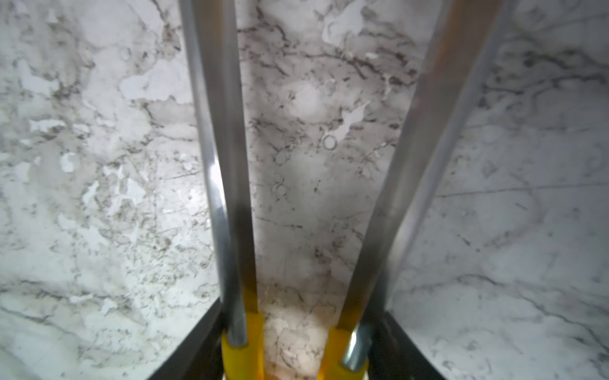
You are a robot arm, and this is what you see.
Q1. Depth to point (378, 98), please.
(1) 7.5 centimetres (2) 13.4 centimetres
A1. (1) 7.5 centimetres

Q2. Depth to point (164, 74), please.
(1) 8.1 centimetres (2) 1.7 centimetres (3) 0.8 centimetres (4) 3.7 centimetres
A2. (1) 8.1 centimetres

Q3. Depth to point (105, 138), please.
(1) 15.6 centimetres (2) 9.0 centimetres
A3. (2) 9.0 centimetres

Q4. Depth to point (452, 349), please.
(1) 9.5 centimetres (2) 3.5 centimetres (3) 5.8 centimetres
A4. (1) 9.5 centimetres

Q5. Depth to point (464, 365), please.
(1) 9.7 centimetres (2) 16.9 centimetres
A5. (1) 9.7 centimetres

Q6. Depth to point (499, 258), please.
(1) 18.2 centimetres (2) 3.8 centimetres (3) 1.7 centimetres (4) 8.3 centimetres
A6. (4) 8.3 centimetres

